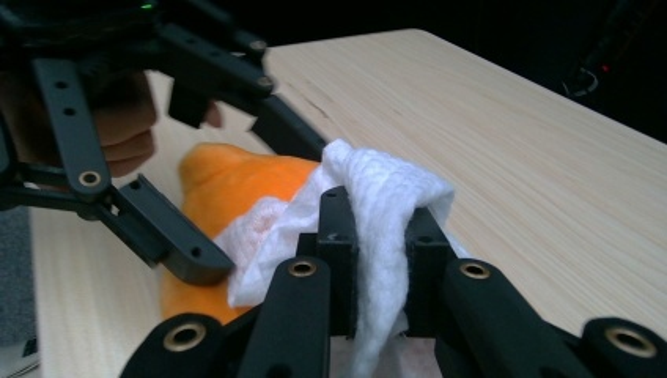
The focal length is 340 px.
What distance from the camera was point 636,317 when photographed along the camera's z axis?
224 mm

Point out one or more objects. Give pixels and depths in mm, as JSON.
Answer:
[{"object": "wipe", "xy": [378, 213], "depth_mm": 86}]

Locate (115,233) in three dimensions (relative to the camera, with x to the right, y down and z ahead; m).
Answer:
(-0.069, 0.014, 0.108)

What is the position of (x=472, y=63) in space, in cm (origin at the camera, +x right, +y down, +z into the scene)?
(21.9, -19.6, 53.3)

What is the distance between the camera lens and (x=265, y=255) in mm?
92

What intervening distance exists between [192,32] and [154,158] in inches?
6.90

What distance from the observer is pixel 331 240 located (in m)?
0.074

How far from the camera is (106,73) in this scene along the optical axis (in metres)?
0.131

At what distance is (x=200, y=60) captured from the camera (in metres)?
0.139

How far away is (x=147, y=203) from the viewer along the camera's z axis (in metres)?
0.106

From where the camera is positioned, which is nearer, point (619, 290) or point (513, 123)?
point (619, 290)

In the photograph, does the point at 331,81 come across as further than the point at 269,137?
Yes

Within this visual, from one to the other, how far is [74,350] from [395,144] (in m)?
0.291

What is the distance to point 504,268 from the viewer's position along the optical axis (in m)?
0.243

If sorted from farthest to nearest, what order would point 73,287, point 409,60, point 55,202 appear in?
point 409,60, point 73,287, point 55,202

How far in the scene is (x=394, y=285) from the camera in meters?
0.076

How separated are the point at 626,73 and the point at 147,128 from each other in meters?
1.862
